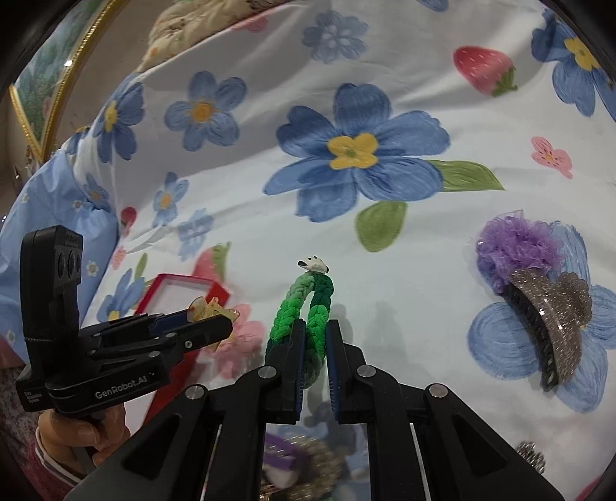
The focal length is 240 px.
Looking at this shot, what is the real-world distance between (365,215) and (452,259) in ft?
0.321

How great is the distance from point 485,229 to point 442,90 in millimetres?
263

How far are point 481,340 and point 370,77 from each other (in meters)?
0.382

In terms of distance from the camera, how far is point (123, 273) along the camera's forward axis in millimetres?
471

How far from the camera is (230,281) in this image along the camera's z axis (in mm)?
279

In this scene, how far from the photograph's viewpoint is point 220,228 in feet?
1.166

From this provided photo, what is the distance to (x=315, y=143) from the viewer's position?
34.7 cm

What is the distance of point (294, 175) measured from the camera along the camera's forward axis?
13.55 inches

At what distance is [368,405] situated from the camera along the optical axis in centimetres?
6.4

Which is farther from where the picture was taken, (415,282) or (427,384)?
(415,282)

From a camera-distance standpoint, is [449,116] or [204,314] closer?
[204,314]

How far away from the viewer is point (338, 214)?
25.9 cm

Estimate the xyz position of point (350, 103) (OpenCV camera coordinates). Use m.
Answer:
(0.061, -0.258, 0.314)

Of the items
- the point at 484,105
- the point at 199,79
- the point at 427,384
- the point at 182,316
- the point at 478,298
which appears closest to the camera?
the point at 427,384

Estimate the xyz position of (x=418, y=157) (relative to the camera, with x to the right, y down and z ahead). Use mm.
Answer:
(140, -142, 270)

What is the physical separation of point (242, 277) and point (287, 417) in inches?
8.87

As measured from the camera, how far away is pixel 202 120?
353mm
